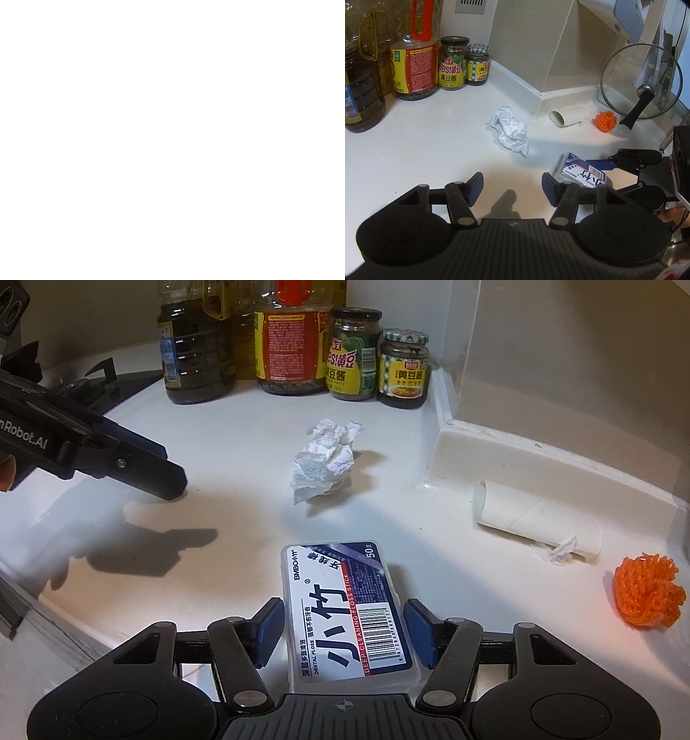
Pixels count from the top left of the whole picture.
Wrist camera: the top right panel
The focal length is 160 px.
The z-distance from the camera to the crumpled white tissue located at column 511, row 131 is 26 centimetres.
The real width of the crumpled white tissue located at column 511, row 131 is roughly 5 centimetres.
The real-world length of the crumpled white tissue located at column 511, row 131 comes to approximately 9 centimetres.
